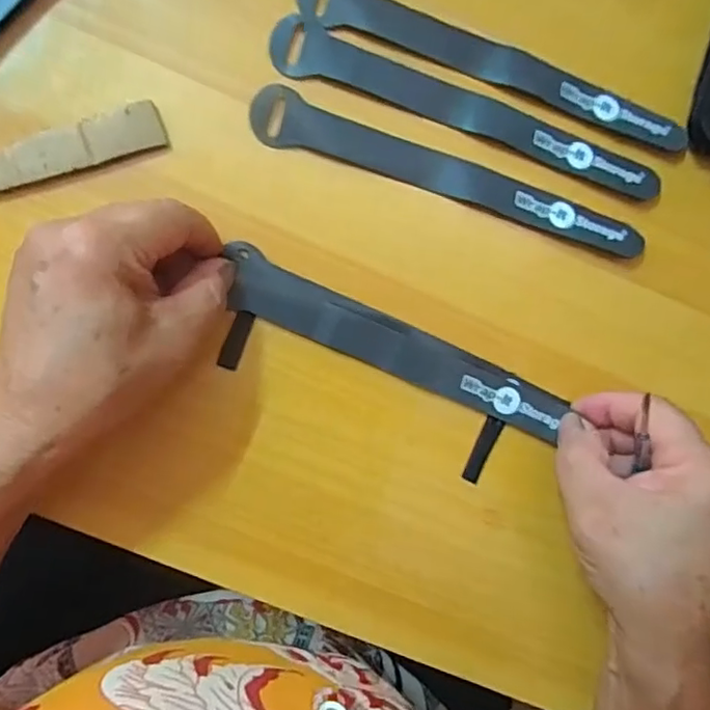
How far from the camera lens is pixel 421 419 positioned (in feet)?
1.002

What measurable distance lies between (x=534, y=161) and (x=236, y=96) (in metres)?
0.146

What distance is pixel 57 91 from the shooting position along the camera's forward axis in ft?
0.936

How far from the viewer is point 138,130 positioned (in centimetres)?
28.5

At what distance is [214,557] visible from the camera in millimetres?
304

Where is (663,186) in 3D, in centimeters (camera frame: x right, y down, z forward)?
(15.2, -8.3, 30.3)

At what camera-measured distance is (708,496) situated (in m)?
0.241

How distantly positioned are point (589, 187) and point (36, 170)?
0.259 meters

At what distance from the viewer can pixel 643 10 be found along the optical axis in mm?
305

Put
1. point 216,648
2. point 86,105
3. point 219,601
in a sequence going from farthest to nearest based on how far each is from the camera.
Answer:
point 219,601 > point 86,105 > point 216,648

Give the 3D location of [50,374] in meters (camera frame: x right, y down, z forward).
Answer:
(-0.109, 0.007, 0.220)

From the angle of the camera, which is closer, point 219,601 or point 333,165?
point 333,165

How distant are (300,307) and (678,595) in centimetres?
19.8

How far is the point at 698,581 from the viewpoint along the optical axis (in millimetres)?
238

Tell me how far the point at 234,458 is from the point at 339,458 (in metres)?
0.052

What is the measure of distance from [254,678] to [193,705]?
2.7 centimetres

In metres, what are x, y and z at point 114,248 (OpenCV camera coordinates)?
(-0.087, -0.039, 0.223)

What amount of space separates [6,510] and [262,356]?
12.3 cm

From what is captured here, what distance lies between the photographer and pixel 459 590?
31.7 centimetres

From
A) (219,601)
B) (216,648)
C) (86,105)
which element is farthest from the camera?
(219,601)

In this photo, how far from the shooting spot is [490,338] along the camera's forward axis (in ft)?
0.997

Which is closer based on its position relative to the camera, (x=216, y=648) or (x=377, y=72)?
(x=216, y=648)
